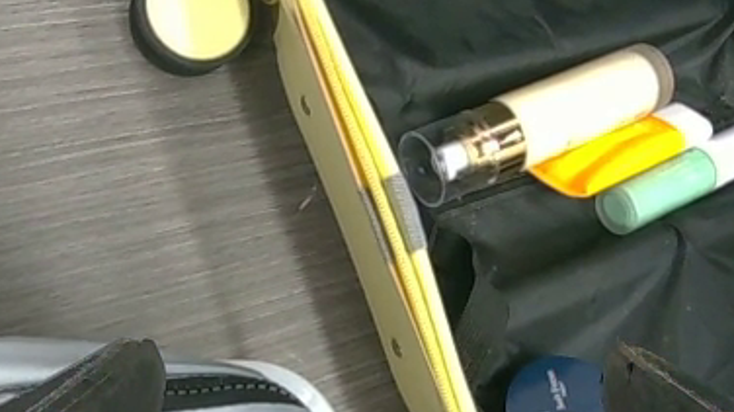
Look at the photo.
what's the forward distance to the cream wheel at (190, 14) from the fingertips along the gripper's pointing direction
22.6 centimeters or so.
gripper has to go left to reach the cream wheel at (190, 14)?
yes
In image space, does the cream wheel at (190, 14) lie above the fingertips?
Yes.
